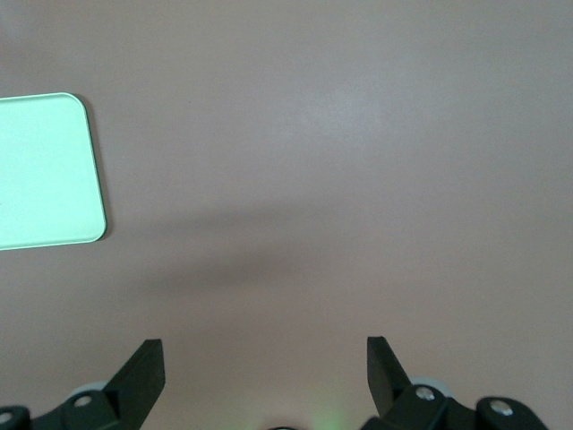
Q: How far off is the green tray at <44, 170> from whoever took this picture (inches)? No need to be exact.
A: about 24in
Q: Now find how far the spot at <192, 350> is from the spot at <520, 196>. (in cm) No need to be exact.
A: about 68cm
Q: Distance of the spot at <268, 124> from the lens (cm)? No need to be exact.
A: about 60cm
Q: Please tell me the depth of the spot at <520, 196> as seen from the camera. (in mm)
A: about 613mm
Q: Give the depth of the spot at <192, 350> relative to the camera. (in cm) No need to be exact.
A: about 68cm
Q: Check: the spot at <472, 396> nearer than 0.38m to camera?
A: nope
